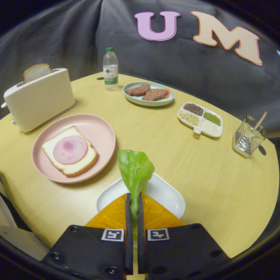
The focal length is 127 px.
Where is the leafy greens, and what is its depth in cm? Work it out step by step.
Pixel: (135, 171)
Endpoints: (124, 184), (151, 176)
Size in the image = √((151 − 124)² + (184 − 176)²) = 28 px
Real size ≈ 3.3 cm
Distance = focal length × real size / size in the image = 127 × 3.3 / 28 = 15.0 cm
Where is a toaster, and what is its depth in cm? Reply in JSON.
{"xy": [40, 99], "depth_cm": 27.3}
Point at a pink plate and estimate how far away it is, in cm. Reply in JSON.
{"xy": [90, 128], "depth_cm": 32.6}
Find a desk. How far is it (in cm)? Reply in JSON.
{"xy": [214, 178], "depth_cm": 25.3}
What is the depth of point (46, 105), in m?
0.306
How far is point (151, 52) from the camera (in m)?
0.541
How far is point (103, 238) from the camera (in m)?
0.056
